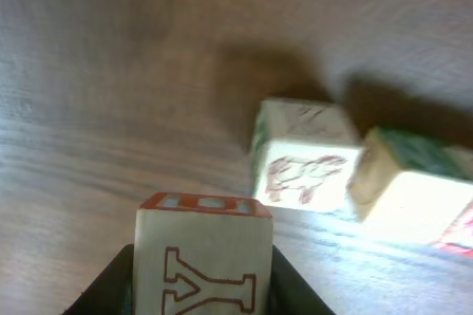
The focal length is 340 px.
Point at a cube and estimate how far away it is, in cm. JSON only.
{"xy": [204, 234], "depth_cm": 7.9}
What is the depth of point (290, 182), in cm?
11.6
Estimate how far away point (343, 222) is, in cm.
16.8
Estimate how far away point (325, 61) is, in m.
0.13
